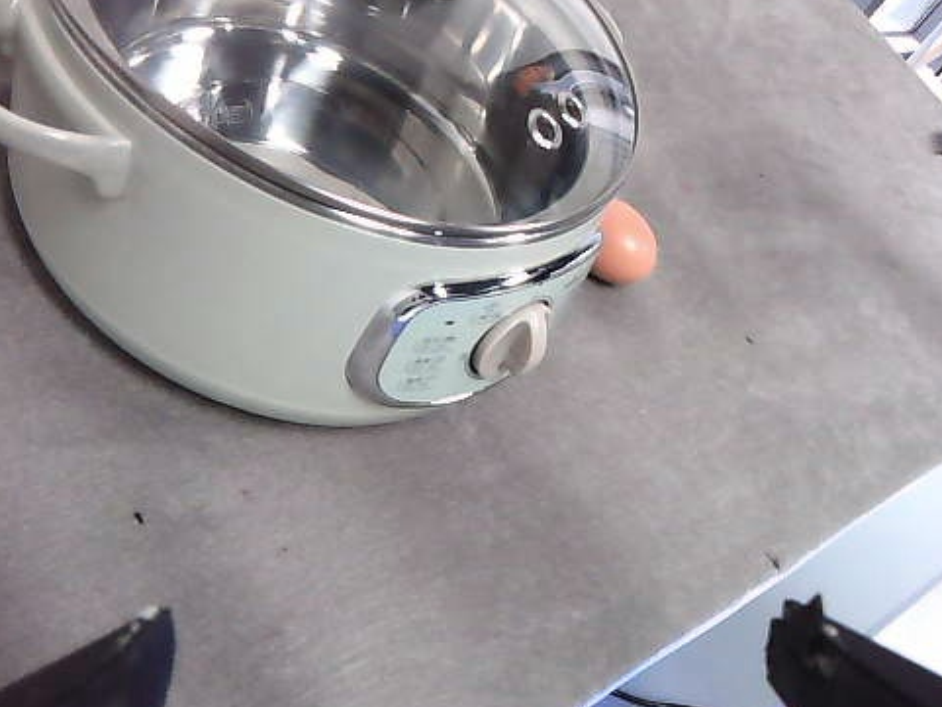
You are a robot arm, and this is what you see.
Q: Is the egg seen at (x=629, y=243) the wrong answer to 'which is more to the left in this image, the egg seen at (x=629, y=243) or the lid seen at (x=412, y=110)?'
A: yes
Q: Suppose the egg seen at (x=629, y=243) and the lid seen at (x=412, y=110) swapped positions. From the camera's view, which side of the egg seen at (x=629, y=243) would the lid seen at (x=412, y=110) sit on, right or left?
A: right
